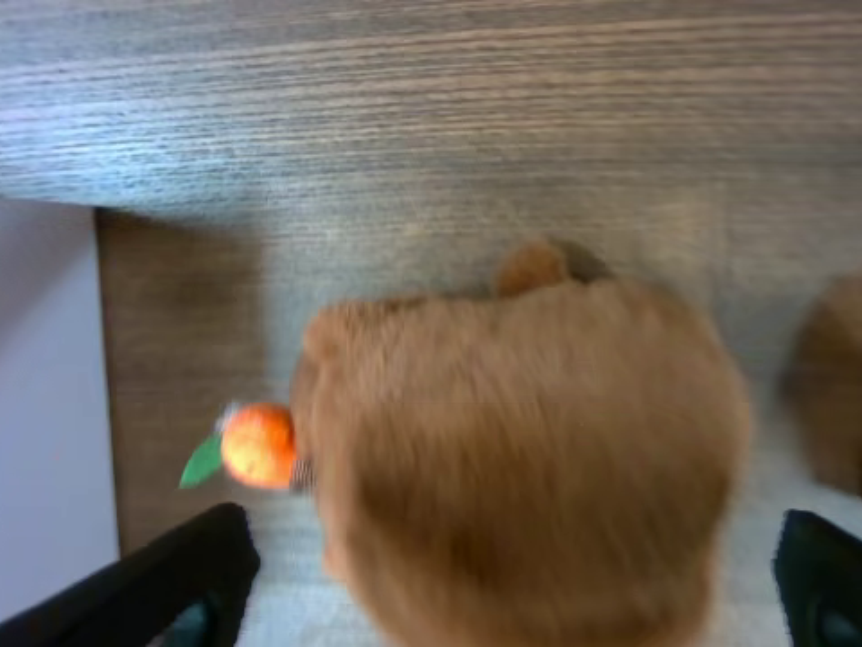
the brown plush side relative to gripper (left/right) ... left
